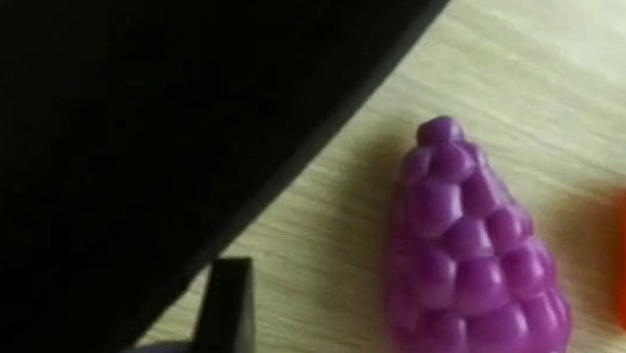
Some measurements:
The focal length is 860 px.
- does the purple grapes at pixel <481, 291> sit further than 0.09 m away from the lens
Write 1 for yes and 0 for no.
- 1
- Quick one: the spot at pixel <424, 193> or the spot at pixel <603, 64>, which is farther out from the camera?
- The spot at pixel <603, 64>.
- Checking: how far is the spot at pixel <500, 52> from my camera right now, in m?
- Around 0.239 m.
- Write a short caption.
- A purple toy bunch of grapes rests on a light wooden surface beside a dark shape.
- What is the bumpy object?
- It looks like a toy bunch of grapes.
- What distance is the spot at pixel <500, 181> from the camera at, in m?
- Around 0.221 m.
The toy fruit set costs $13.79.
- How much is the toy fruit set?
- $13.79
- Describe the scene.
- A shiny purple toy bunch of grapes lies on a pale wood-grain surface. A large, dark shape fills the upper left, and part of something orange-red shows at the right edge.
